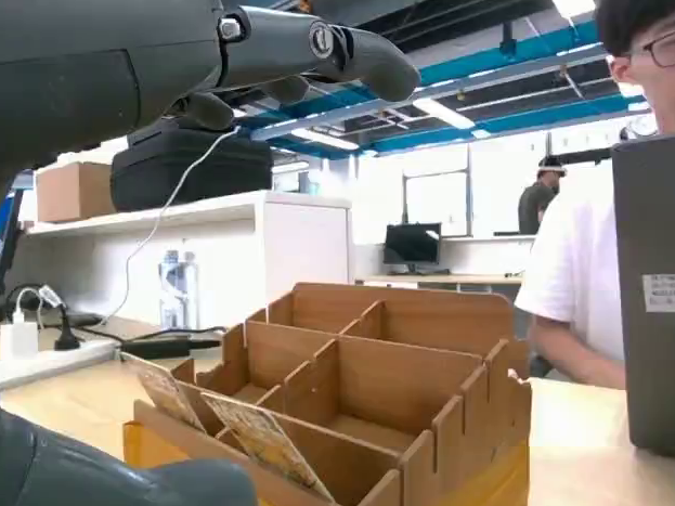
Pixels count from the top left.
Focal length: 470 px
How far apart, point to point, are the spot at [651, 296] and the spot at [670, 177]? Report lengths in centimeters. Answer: 8.3
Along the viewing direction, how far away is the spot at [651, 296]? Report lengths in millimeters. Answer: 343
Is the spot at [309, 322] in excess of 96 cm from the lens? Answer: No
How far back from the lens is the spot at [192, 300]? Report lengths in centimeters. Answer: 98.2
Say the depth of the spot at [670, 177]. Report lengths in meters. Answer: 0.314
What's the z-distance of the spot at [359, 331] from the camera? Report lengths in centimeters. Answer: 31.5
